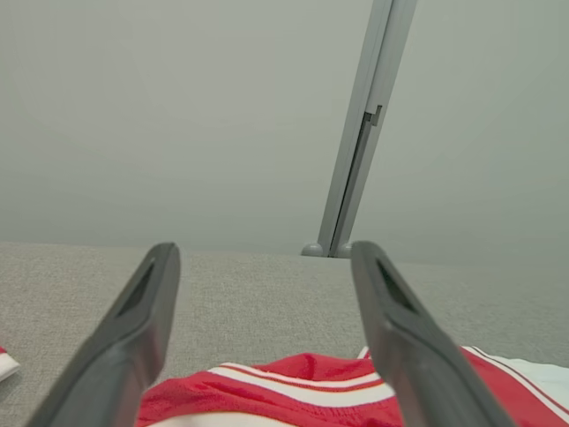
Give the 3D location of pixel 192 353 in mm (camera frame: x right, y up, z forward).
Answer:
(-66, -101, 308)

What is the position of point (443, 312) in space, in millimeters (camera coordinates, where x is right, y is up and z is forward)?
(152, -96, 416)

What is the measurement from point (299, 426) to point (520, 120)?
756mm

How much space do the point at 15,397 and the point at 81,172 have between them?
0.470 metres

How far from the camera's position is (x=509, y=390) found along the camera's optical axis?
28.5 centimetres

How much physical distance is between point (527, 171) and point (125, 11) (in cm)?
75.1

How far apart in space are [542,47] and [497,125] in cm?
14.2

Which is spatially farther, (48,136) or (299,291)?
(48,136)

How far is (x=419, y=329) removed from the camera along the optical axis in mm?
77

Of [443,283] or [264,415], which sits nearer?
[264,415]

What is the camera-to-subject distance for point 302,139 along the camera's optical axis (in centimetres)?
71.5

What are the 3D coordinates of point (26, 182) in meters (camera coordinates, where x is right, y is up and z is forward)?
(-0.394, 0.047, 0.648)

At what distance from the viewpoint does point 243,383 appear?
0.789 ft

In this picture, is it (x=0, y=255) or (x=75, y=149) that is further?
(x=75, y=149)

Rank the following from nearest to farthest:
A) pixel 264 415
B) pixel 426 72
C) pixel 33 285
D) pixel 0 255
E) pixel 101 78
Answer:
pixel 264 415
pixel 33 285
pixel 0 255
pixel 101 78
pixel 426 72

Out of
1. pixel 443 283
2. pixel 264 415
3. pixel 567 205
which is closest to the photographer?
pixel 264 415

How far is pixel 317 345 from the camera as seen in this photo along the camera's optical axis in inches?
13.33

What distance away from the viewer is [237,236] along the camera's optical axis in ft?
2.507

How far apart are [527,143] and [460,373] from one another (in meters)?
0.865

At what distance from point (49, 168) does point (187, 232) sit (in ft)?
0.767

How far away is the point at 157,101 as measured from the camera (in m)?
0.642

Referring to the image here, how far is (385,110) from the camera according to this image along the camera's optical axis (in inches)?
28.74

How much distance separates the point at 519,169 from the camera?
830 mm
